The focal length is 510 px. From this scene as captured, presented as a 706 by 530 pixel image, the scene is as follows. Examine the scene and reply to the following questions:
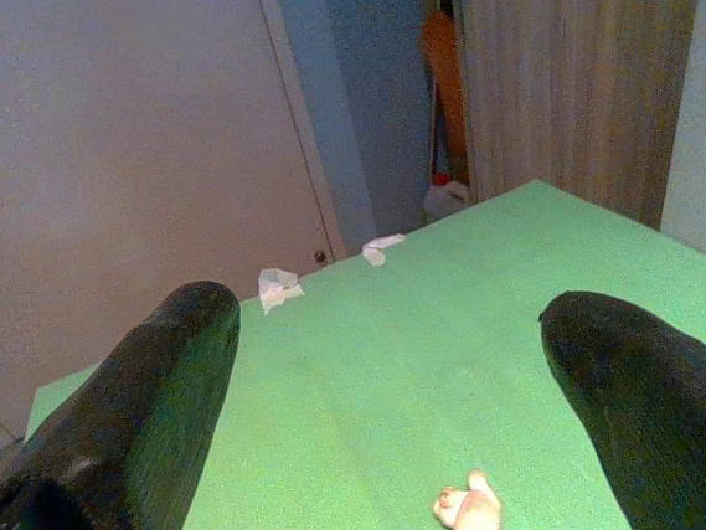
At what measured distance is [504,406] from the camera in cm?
34.9

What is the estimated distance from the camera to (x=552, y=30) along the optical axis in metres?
0.659

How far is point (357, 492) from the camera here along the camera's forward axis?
1.070ft

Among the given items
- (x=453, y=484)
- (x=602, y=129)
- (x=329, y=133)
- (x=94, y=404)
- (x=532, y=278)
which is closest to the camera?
(x=94, y=404)

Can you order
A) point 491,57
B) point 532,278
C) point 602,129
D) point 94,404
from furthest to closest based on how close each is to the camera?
1. point 491,57
2. point 602,129
3. point 532,278
4. point 94,404

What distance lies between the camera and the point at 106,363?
2.83 inches

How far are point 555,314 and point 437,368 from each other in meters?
0.309

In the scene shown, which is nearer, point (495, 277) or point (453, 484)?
point (453, 484)

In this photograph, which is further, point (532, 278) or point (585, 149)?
point (585, 149)

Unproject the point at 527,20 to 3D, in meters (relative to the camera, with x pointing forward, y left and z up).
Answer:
(0.689, -0.241, 0.337)

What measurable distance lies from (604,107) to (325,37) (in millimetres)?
575

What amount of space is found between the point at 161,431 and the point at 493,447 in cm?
30.1

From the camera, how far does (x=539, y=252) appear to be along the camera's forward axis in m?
0.490

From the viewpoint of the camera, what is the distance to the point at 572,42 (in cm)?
63.9

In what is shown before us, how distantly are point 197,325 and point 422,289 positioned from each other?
0.415 meters

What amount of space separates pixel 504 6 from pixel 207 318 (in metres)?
0.775

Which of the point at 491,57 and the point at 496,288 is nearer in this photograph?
the point at 496,288

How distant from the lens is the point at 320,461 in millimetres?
354

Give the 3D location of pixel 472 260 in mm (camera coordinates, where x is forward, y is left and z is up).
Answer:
(507, -120, 5)

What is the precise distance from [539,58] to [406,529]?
2.106 ft

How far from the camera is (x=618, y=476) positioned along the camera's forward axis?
0.080m

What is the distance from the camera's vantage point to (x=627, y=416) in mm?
77

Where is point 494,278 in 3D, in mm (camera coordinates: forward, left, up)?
(473, -133, -13)
